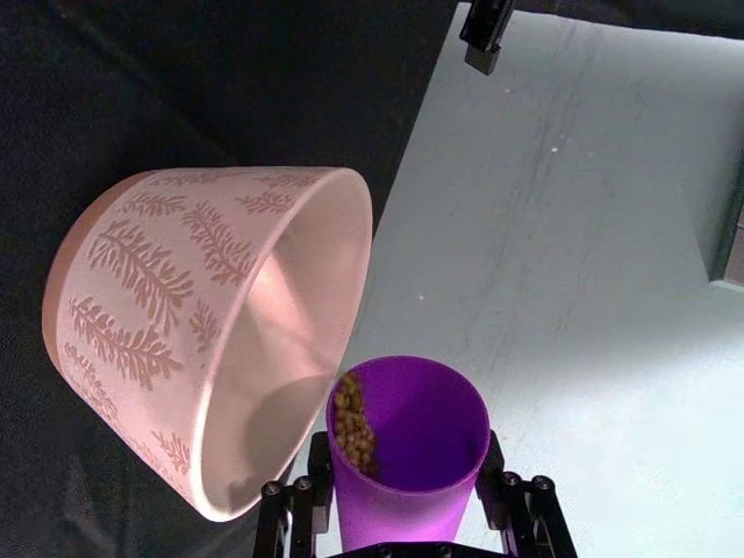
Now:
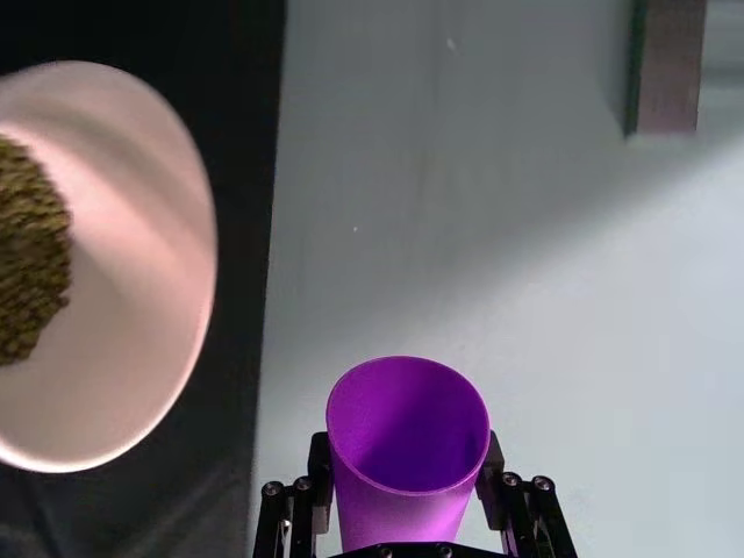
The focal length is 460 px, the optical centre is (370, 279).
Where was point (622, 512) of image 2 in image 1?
out of view
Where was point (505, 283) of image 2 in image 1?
[554, 390]
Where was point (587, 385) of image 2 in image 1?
[617, 519]
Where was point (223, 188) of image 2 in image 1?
hidden
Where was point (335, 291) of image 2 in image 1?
[385, 351]
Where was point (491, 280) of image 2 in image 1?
[541, 383]
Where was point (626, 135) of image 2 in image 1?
[710, 279]
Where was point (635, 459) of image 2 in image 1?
out of view
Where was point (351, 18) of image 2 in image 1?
[467, 105]
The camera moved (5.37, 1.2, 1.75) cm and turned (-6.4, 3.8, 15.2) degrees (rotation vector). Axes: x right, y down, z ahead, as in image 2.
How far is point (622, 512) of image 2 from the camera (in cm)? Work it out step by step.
Same point in image 1: out of view, so can't triangulate
Estimated depth ~ 73.8 cm
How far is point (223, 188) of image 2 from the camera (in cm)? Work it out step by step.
Same point in image 1: hidden, so can't triangulate
Estimated depth ~ 39.0 cm
